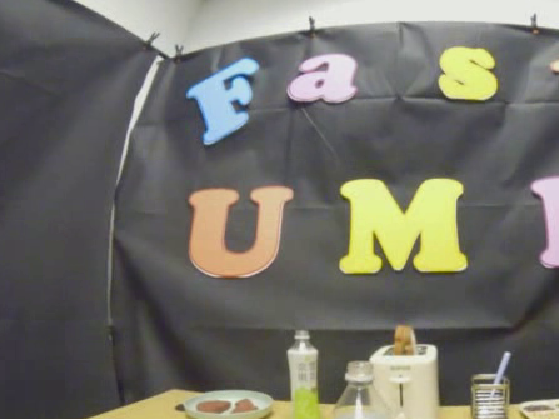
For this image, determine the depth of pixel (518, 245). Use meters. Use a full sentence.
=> The estimated depth of pixel (518, 245) from the camera is 0.893 m.
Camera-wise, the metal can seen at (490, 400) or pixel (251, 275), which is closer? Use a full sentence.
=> Between the metal can seen at (490, 400) and pixel (251, 275), the one closer to the camera is the metal can seen at (490, 400).
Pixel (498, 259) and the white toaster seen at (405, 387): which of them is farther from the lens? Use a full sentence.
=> Out of pixel (498, 259) and the white toaster seen at (405, 387), the one further from the camera is pixel (498, 259).
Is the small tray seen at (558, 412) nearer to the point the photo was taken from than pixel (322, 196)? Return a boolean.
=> true
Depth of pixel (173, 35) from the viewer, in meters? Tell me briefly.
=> Pixel (173, 35) sits 1.777 m from the camera.
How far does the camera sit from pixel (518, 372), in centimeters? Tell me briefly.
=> From the lens, pixel (518, 372) is about 78.1 cm away.
